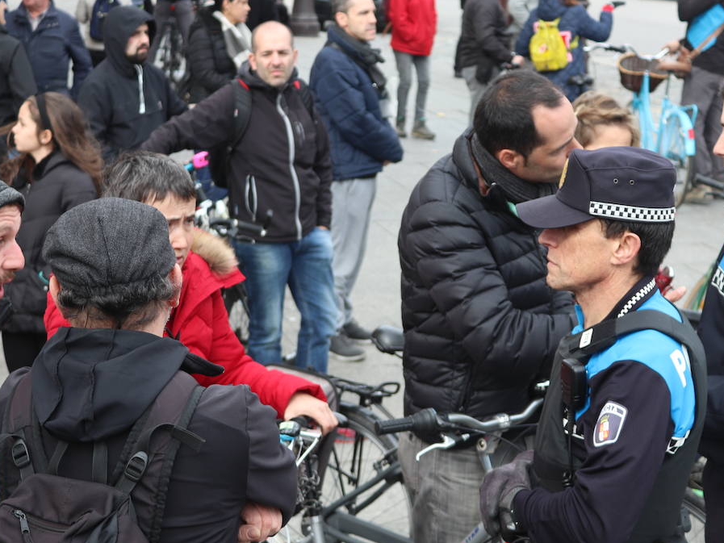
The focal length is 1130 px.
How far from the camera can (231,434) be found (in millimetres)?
2227

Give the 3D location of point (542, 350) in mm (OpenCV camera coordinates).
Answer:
(552, 241, 3439)

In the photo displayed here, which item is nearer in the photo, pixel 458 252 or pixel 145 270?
pixel 145 270

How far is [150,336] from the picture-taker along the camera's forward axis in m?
2.27

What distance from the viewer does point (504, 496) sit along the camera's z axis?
9.08 ft

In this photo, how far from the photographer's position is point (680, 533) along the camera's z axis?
267 cm

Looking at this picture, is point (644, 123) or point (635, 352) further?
point (644, 123)

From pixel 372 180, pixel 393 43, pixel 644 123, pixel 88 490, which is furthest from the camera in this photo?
pixel 393 43

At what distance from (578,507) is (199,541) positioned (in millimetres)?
835

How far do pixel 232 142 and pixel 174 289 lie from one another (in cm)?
372

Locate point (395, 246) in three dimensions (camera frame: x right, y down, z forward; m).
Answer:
(0.27, -0.20, 9.27)

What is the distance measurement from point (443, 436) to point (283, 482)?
1269 mm

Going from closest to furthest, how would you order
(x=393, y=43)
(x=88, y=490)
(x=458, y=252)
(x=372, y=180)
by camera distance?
(x=88, y=490) < (x=458, y=252) < (x=372, y=180) < (x=393, y=43)

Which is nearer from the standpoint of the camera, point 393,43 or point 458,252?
point 458,252

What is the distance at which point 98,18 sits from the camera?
11299 mm

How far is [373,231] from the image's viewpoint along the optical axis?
9450mm

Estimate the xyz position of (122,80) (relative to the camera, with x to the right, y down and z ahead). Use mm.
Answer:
(-1477, -1178, 7004)

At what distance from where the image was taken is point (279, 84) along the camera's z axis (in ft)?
19.6

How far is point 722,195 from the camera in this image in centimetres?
989

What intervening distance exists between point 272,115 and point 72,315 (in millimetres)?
3817

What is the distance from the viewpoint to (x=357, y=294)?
806cm

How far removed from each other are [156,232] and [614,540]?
1.19 m

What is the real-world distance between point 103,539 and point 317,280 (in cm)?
428
